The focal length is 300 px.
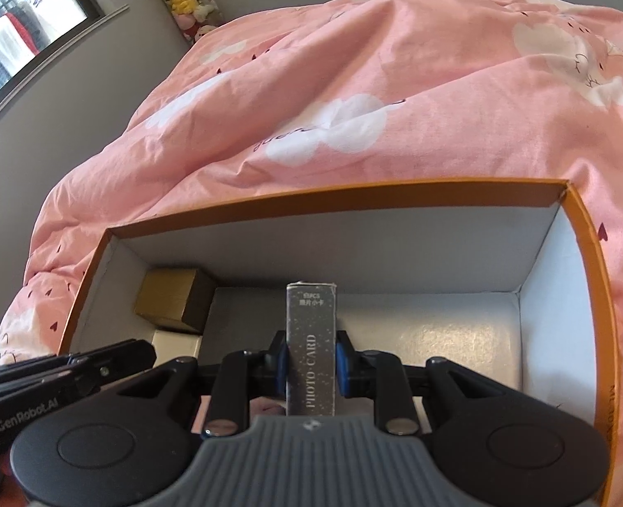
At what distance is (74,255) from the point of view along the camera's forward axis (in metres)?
0.35

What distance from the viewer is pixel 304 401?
12.0 centimetres

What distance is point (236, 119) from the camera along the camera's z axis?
0.32 metres

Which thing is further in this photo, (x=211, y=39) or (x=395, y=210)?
(x=211, y=39)

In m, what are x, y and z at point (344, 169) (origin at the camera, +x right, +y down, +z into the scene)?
(0.029, -0.072, 0.257)

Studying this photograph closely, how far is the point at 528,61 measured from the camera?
0.679ft

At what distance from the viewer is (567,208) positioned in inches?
3.99

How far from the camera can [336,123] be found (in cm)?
28.8

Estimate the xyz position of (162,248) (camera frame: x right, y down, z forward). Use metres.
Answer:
(-0.112, -0.005, 0.214)

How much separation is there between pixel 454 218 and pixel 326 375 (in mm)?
94

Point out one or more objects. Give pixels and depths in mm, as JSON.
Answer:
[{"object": "open orange cardboard box", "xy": [317, 193], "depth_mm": 142}, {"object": "dark grey box", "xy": [243, 317], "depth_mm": 219}, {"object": "upright grey photo card box", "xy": [311, 350], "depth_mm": 126}, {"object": "gold box", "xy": [173, 297], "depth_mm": 217}]

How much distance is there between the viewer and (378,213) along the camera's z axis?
14.5 centimetres

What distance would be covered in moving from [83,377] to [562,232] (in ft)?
0.77

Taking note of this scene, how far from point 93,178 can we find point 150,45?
1537 millimetres

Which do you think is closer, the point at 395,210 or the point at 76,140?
the point at 395,210

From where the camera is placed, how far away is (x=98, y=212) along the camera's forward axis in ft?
1.23

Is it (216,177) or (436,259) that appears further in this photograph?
(216,177)

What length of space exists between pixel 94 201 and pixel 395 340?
43.4cm
